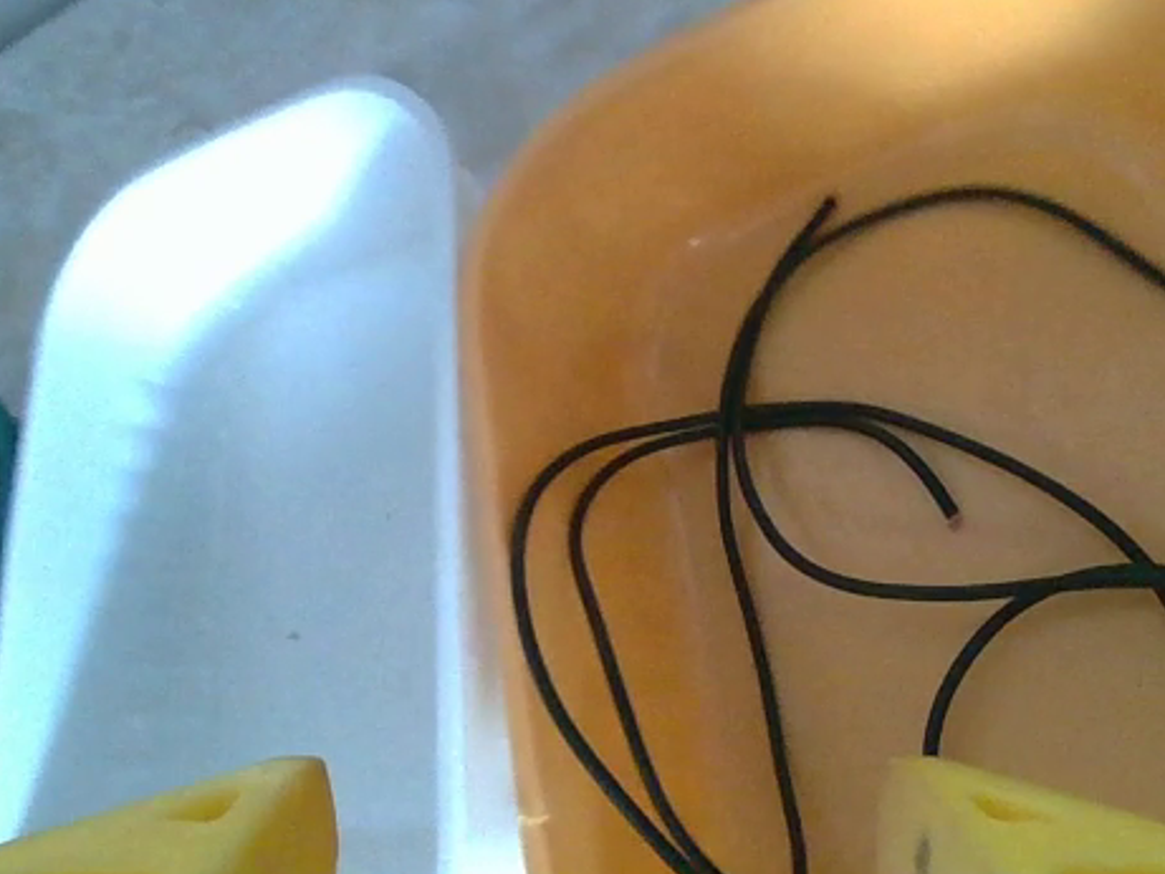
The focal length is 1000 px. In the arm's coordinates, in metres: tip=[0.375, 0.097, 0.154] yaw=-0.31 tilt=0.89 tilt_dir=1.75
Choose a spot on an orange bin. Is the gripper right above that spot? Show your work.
Orange bin: pixel (1067, 44)
Going straight down, the gripper lands at: (938, 774)
Offset right in the image: about 0.049 m
Offset up in the image: about 0.150 m
Image right, in the arm's axes = (cos(yaw), sin(yaw)) = (cos(-0.31), sin(-0.31)) = (0.952, -0.305)
Image up, in the arm's axes = (-sin(yaw), cos(yaw)) = (0.305, 0.952)
Move = offset right * image right + offset up * image up = 0.049 * (0.952, -0.305) + 0.150 * (0.305, 0.952) = (0.092, 0.128) m
New position = tip + move = (0.375, 0.097) + (0.092, 0.128) = (0.467, 0.225) m
Length of the move = sqrt(0.092^2 + 0.128^2) = 0.158 m
Lined up (within 0.02 m)? 0.158 >= 0.02, so no
